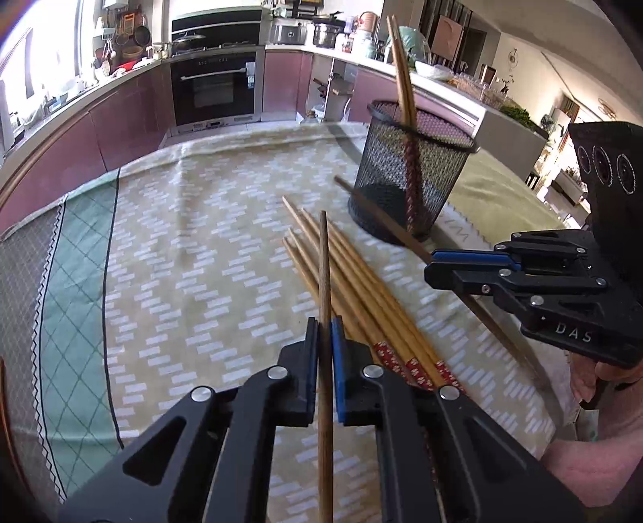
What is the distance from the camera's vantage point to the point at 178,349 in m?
0.120

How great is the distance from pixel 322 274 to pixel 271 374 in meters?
0.076

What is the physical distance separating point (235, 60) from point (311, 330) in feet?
7.595

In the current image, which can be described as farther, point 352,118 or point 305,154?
point 352,118

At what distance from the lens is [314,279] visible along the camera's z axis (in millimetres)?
164

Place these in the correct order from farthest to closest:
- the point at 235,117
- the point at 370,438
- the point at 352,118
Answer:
the point at 235,117, the point at 352,118, the point at 370,438

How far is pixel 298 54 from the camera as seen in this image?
1.623 metres

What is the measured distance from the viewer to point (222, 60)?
142.7 centimetres

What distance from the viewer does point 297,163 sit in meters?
0.256

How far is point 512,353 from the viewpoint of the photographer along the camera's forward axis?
0.143 meters

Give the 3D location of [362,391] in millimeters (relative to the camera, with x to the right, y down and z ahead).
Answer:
(13, 43, 73)

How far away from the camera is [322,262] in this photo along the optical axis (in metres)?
0.152

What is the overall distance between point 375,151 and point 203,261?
0.144m

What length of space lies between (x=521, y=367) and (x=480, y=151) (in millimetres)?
459

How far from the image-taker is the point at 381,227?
19.3 cm

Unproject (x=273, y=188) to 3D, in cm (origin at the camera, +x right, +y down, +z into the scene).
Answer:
(-4.6, -6.8, 22.3)

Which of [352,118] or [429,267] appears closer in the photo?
[429,267]
